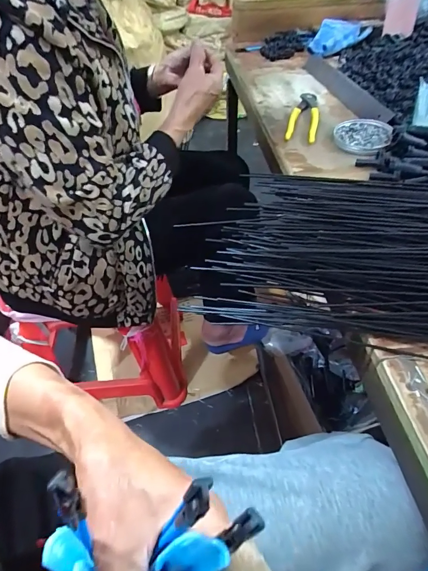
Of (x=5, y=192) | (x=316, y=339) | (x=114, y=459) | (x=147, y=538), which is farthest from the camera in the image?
(x=316, y=339)

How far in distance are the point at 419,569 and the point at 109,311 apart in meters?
0.566

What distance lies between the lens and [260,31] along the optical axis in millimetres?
867

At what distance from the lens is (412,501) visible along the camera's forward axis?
11.31 inches

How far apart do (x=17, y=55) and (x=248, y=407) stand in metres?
0.942

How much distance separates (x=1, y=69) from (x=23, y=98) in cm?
3.1

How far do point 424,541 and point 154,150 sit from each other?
536 millimetres

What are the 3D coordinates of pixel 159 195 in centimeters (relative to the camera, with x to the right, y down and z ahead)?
(-8.7, -14.4, 56.1)

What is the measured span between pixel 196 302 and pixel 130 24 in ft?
4.188

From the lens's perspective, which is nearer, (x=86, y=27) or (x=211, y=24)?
(x=86, y=27)

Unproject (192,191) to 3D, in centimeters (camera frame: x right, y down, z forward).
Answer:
(-4.4, -19.5, 71.8)

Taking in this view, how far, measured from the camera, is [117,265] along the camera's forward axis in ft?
2.033

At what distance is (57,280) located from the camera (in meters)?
0.590

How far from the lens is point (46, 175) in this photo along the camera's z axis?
430mm

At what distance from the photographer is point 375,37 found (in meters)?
0.789

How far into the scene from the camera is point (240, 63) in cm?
79.3

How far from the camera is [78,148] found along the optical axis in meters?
0.433

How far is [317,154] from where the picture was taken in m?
0.538

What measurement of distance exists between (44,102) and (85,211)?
0.133m

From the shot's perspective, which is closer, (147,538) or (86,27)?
(147,538)

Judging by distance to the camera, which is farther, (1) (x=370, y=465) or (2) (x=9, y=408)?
(1) (x=370, y=465)

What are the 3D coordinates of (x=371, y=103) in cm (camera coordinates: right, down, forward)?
(26.4, -30.6, 58.5)

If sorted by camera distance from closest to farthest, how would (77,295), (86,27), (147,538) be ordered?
(147,538) → (86,27) → (77,295)
